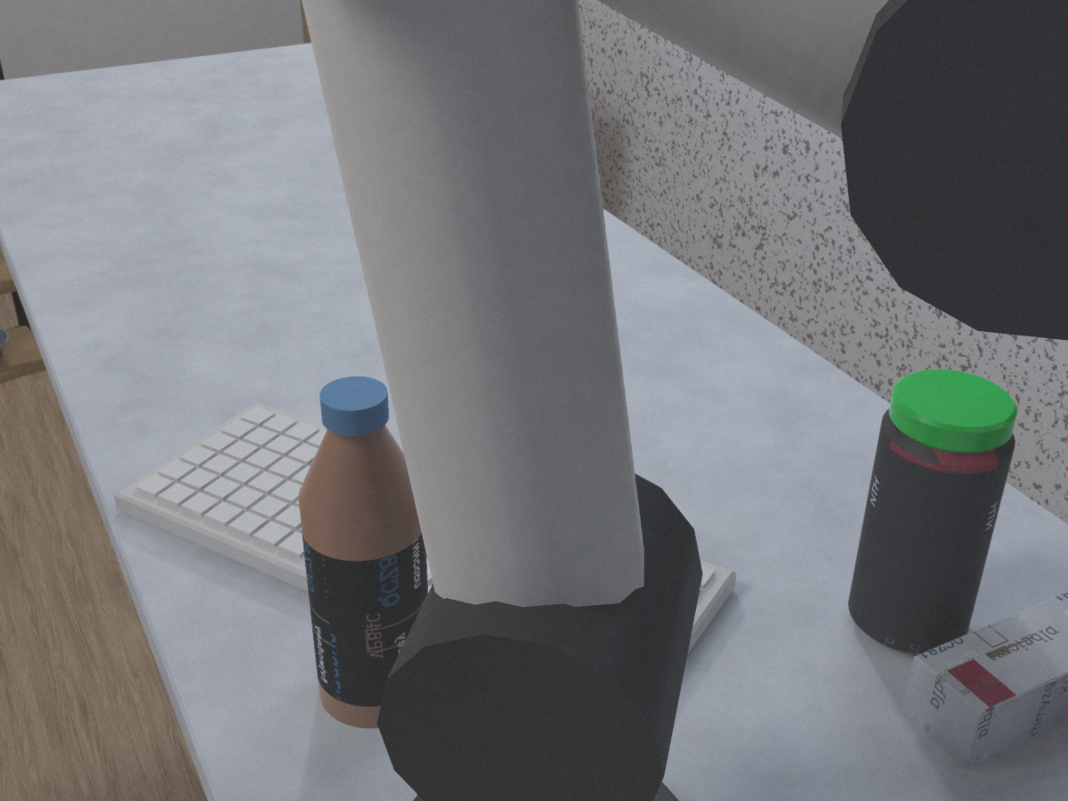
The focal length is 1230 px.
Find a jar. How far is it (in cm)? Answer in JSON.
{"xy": [931, 508], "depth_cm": 61.0}
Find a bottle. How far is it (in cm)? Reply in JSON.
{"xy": [360, 550], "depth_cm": 55.7}
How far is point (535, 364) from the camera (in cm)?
35.8
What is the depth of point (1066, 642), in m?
0.618
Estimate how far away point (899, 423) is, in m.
0.609
